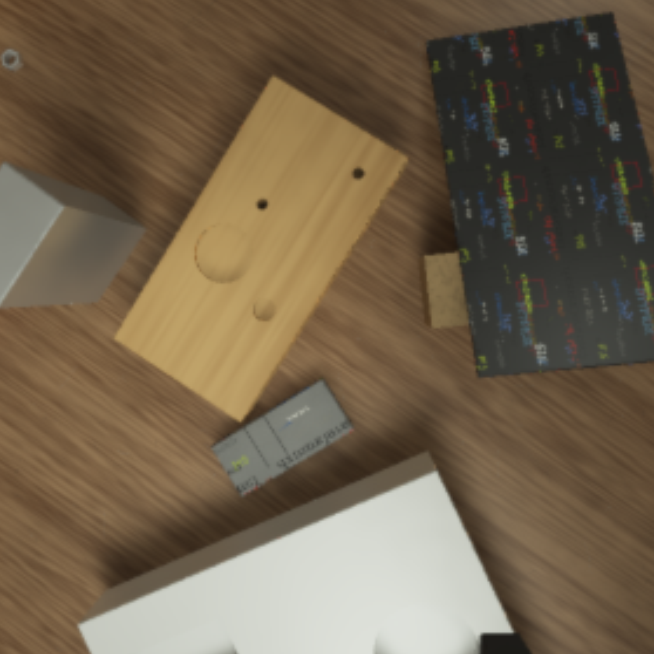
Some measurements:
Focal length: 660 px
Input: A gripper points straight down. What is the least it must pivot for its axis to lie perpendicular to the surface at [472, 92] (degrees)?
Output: 17
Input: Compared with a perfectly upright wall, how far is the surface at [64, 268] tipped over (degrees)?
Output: 0
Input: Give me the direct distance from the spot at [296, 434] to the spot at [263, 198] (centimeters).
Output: 13
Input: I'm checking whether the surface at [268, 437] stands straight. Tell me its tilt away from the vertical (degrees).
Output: 90
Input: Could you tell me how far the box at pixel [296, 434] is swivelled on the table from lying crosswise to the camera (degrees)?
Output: 32
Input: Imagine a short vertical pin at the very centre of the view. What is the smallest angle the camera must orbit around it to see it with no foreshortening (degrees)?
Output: 86
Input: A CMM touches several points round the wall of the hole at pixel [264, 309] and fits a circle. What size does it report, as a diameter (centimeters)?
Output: 1
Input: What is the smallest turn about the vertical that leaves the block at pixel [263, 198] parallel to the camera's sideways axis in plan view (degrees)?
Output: 57
